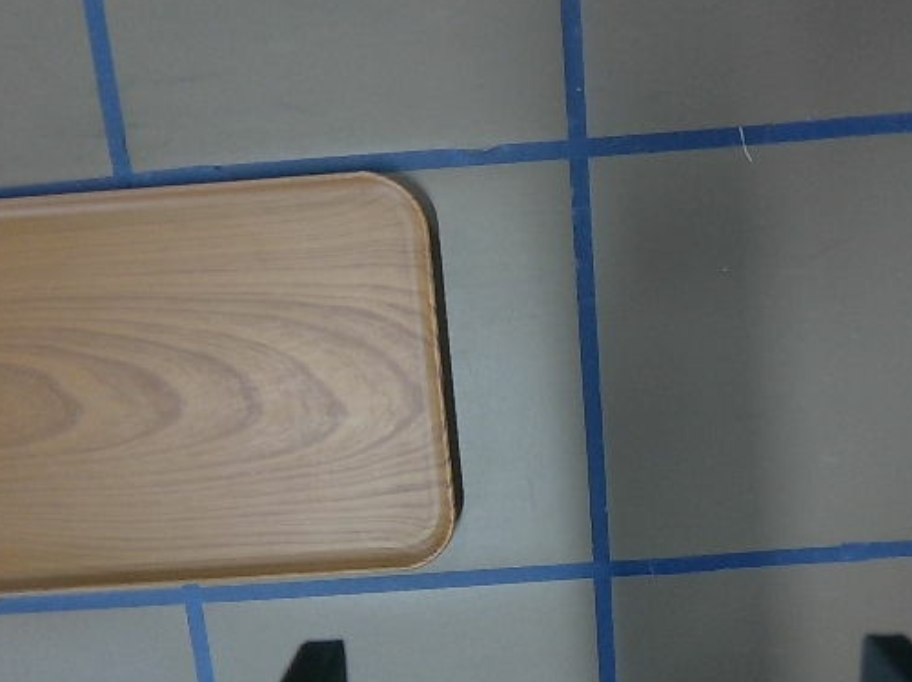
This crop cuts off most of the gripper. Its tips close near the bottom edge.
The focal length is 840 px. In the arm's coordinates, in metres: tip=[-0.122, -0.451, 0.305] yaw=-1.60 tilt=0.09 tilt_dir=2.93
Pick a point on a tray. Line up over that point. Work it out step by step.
Tray: at (193, 371)
Going straight down, the gripper lands at: (564, 351)
Offset right in the picture ≈ -0.207 m
Offset up in the picture ≈ -0.010 m
Picture right, in the arm's axes = (cos(yaw), sin(yaw)) = (cos(-1.60), sin(-1.60)) = (-0.029, -1.000)
Picture up, in the arm's axes = (-sin(yaw), cos(yaw)) = (1.000, -0.029)
Move = offset right * picture right + offset up * picture up = -0.207 * (-0.029, -1.000) + (-0.010) * (1.000, -0.029) = (-0.004, 0.207) m
Target = tip + move = (-0.122, -0.451) + (-0.004, 0.207) = (-0.126, -0.244) m
Length of the move = sqrt((-0.004)^2 + 0.207^2) = 0.207 m
Lined up before the move (within 0.02 m)? 0.207 >= 0.02, so no
